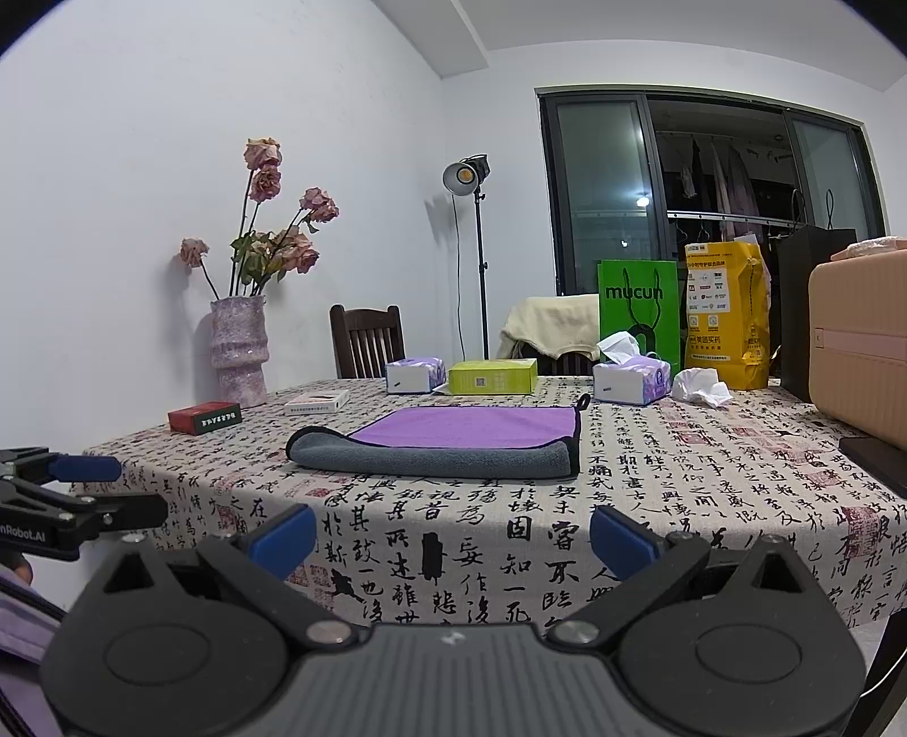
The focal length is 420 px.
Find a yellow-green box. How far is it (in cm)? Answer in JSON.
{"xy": [515, 375], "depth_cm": 80.6}
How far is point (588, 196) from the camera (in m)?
2.184
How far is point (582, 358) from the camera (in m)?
1.706
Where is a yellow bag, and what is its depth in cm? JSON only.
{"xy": [729, 280], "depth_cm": 71.0}
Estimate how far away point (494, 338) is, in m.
2.278
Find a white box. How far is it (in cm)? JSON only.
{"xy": [316, 402], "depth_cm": 72.7}
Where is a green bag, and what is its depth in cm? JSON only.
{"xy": [638, 292], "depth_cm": 81.2}
